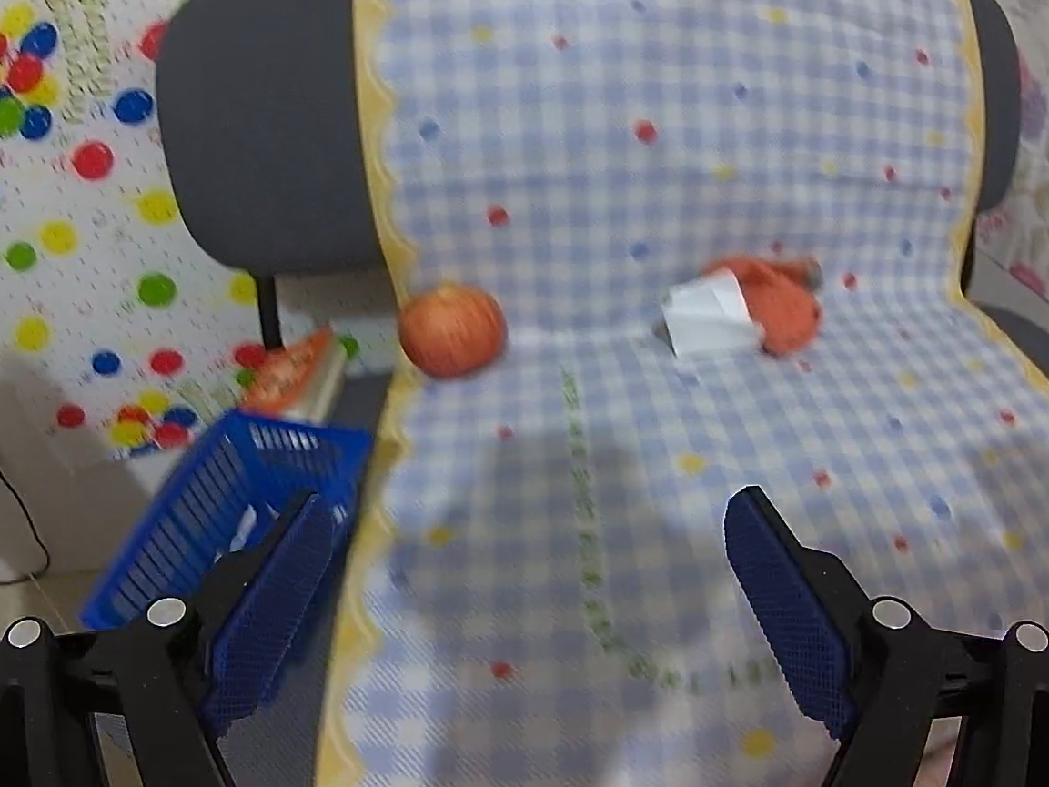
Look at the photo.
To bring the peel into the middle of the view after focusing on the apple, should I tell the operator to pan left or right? right
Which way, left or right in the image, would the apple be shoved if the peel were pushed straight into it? left
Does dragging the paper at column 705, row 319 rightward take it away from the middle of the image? yes
